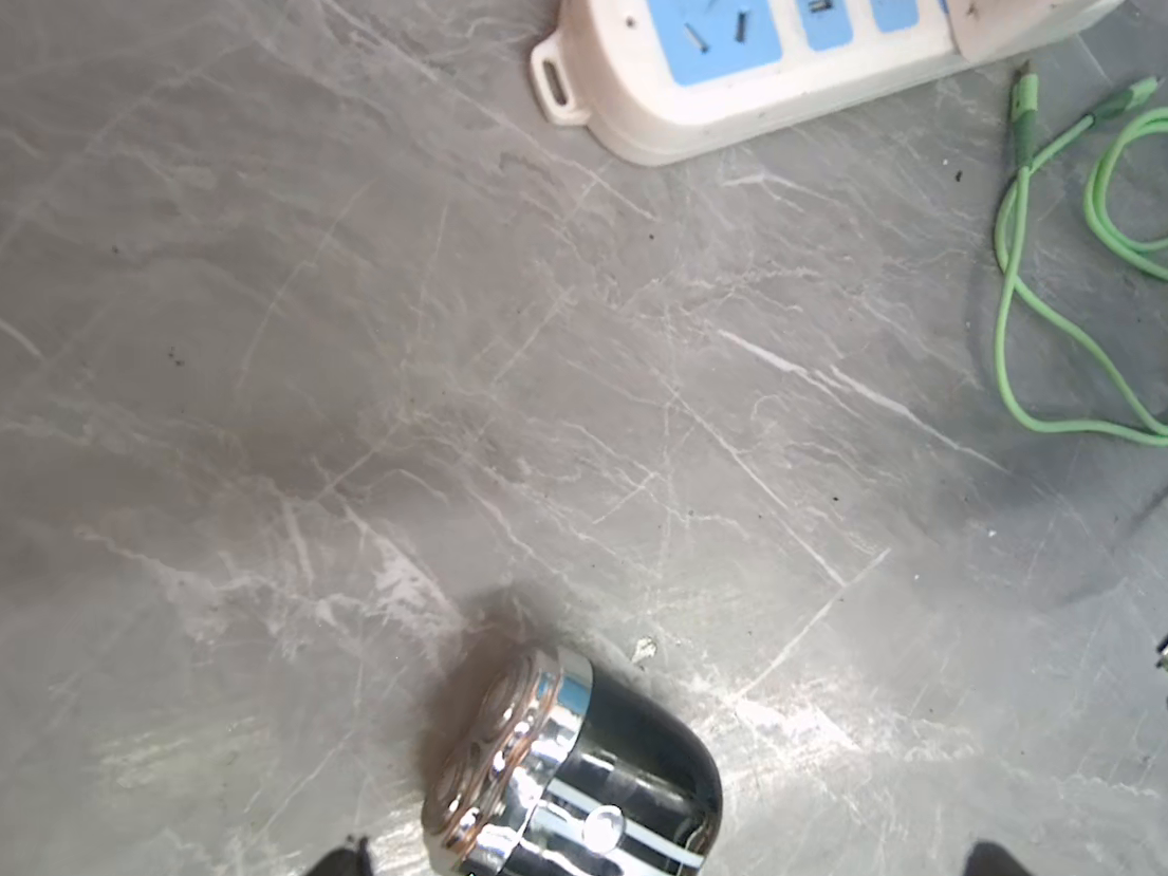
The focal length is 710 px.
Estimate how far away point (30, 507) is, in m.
0.153
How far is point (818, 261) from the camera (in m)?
0.225
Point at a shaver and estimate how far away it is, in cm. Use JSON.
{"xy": [575, 796], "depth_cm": 16.7}
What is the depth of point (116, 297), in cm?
15.8
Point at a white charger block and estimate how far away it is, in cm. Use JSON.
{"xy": [751, 7], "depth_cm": 18.2}
